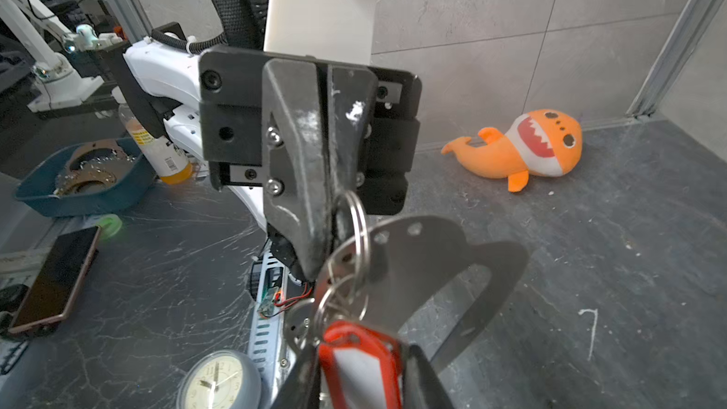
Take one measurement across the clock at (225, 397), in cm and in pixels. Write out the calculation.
True size ~ 8.9 cm
Opposite edges: (177, 397), (260, 397)
Apparent size = 260 - 177 = 83 px
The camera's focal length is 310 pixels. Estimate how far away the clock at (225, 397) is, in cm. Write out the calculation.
Distance = focal length * true size / apparent size = 310 * 8.9 / 83 = 33.2 cm
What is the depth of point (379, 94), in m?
0.15
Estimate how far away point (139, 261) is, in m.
0.54
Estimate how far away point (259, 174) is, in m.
0.16
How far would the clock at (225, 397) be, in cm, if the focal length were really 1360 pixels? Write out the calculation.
Distance = focal length * true size / apparent size = 1360 * 8.9 / 83 = 145.8 cm
